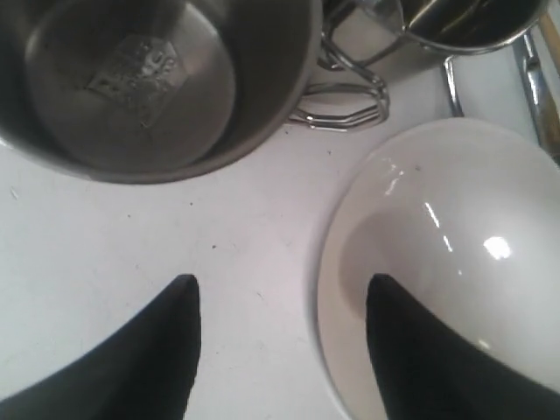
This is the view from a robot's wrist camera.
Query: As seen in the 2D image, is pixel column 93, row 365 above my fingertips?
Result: no
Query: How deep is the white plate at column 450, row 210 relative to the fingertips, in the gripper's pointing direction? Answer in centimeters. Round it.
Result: 9 cm
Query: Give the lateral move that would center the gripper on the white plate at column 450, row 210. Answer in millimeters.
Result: right by 78 mm
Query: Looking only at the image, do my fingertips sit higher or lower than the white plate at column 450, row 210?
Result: lower
